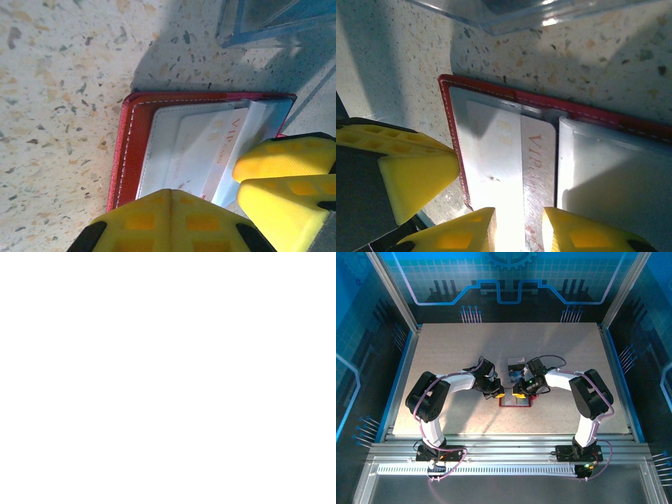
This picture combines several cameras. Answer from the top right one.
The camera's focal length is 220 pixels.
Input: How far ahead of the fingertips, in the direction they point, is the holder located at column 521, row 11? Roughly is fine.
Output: Something like 2 cm.
